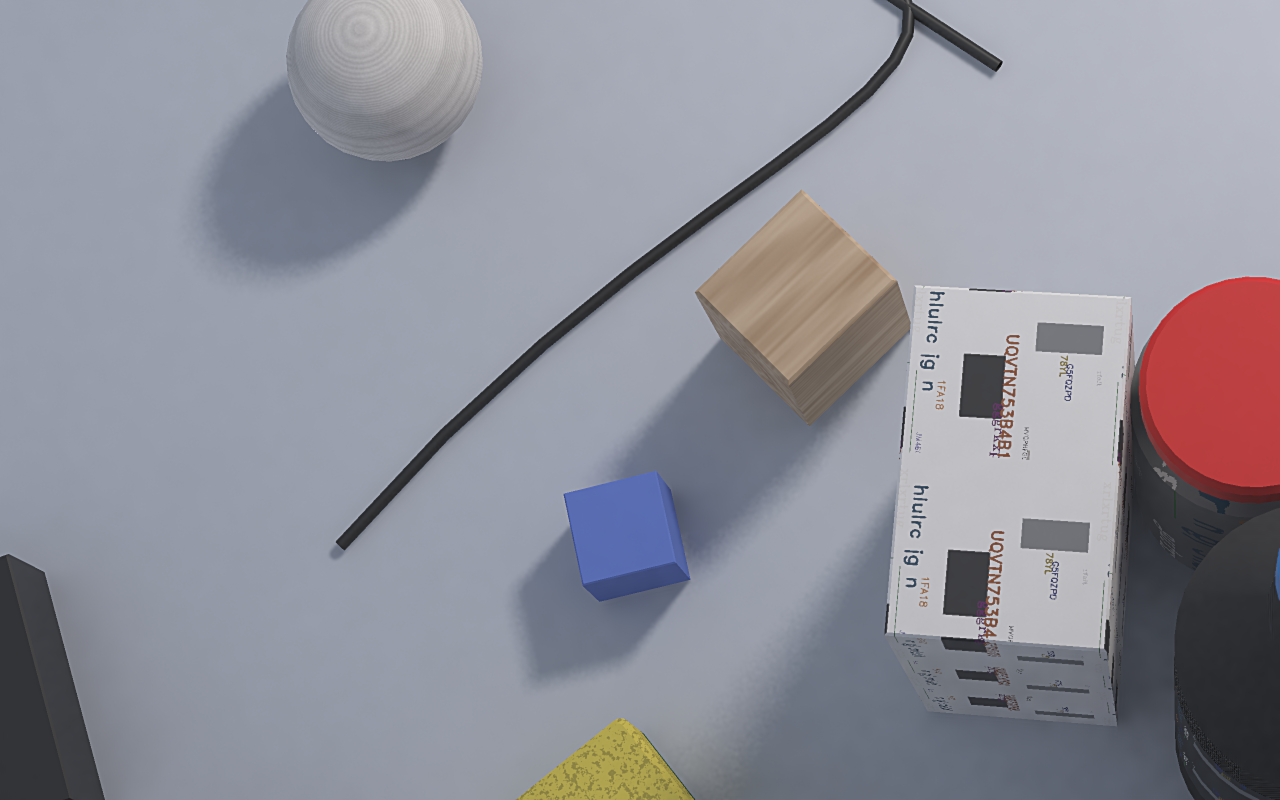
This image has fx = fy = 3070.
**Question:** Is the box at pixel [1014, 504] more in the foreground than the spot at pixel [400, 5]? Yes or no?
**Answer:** Yes.

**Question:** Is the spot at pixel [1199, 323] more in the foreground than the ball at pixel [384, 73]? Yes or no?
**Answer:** Yes.

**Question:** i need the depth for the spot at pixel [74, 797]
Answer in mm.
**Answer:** 1005 mm.

